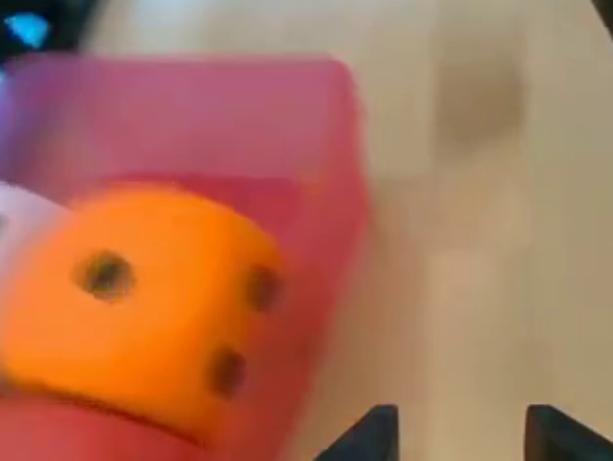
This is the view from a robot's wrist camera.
how wide the orange die at pixel x=141, y=288 is?
[A] 0.042 meters [B] 0.082 meters
B
